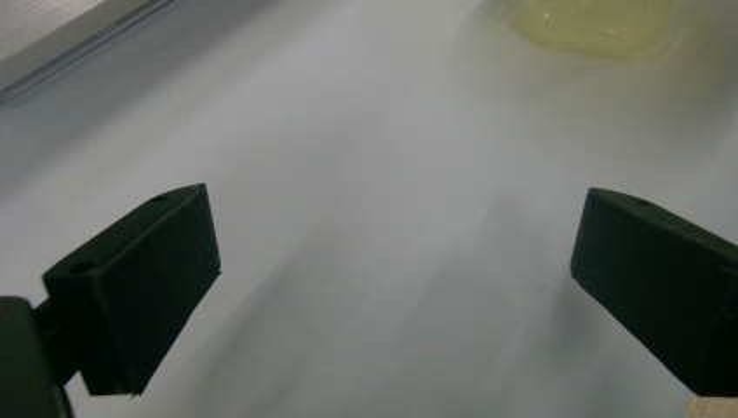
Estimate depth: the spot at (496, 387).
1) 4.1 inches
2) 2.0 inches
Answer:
1
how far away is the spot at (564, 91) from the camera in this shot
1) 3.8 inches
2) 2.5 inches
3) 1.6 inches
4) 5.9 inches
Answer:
4
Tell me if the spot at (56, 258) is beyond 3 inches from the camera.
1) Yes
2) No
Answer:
1
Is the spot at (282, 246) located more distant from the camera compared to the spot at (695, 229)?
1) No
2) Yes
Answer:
2
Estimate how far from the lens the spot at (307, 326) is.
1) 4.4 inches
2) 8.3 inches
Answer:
1
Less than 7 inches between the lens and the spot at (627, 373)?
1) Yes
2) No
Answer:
1
